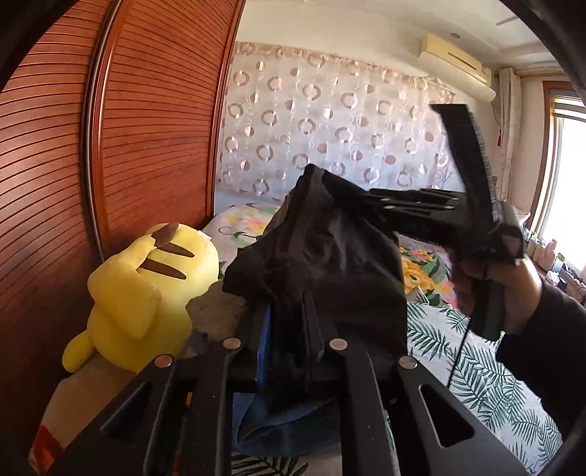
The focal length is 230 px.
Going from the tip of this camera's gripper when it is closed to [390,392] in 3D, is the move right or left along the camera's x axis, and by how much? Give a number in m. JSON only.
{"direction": "right", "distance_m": 0.035}

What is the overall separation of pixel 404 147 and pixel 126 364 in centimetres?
217.4

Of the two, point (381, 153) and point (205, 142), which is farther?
point (381, 153)

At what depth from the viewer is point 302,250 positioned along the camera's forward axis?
180mm

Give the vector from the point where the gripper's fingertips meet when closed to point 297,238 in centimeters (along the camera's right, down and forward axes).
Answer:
(0.9, -4.0, 5.3)

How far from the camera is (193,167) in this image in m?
0.829

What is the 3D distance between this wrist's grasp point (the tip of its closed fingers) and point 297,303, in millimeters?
20

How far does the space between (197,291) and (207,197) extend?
0.715 metres

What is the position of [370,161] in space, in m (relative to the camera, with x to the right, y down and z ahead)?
(0.717, -0.728, 1.775)

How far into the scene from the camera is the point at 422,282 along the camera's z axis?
0.907 meters

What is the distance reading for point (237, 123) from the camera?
1722 mm

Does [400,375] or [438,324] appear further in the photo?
[438,324]

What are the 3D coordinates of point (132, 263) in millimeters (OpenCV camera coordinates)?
(-294, 35, 355)

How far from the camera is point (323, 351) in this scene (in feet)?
0.242

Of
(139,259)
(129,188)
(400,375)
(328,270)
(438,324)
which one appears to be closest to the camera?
(400,375)

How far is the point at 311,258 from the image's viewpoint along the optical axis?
7.05 inches

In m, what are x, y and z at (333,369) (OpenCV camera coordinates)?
(0.015, 0.042, 0.067)

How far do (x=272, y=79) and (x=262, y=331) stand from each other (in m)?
1.999

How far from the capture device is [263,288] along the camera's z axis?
0.370 feet

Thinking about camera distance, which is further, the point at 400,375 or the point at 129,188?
the point at 129,188

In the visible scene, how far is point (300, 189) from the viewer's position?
0.208m

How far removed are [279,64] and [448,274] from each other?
1.964 m

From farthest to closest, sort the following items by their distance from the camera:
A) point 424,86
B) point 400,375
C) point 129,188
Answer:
point 424,86 > point 129,188 > point 400,375

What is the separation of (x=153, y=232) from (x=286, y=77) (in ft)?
5.719

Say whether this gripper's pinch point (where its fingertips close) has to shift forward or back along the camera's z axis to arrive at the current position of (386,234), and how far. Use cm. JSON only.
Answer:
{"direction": "forward", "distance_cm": 8.5}

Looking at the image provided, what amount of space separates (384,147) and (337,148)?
1.397 ft

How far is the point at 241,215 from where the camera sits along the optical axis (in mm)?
1088
